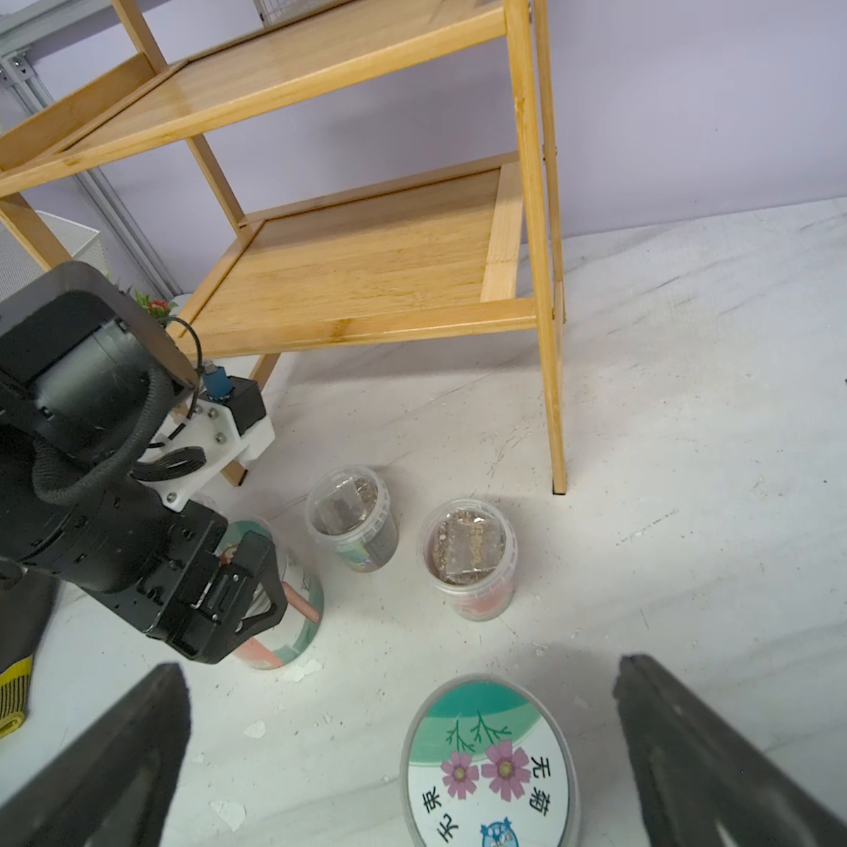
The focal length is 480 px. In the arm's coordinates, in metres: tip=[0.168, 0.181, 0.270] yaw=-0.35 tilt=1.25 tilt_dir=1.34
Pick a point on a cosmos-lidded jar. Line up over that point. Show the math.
Cosmos-lidded jar: at (493, 764)
Spot straight below the gripper: (526, 811)
Error right in the image ≈ -0.012 m
Error up in the image ≈ 0.017 m
Image right, in the arm's axes = (cos(yaw), sin(yaw)) = (cos(-0.35), sin(-0.35)) = (0.939, -0.343)
Image up, in the arm's axes = (-sin(yaw), cos(yaw)) = (0.343, 0.939)
Move = error right × image right + error up × image up = -0.012 × (0.939, -0.343) + 0.017 × (0.343, 0.939) = (-0.005, 0.020) m
Goal = tip + move = (0.168, 0.181) + (-0.005, 0.020) = (0.163, 0.201) m
Length of the move = √((-0.005)² + 0.020²) = 0.021 m
Lined up before moving (within 0.02 m)? 0.021 ≥ 0.02, so no
